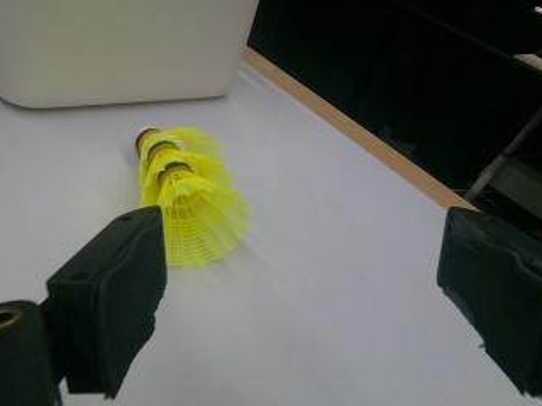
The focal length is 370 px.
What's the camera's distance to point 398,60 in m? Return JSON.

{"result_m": 1.430}

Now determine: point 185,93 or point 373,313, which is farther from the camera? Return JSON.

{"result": "point 185,93"}

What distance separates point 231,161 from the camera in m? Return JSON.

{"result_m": 0.349}

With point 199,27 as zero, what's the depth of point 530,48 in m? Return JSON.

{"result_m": 1.012}

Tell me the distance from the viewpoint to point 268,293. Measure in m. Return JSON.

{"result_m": 0.250}

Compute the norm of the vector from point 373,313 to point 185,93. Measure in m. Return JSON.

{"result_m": 0.288}

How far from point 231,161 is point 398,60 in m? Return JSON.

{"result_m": 1.314}

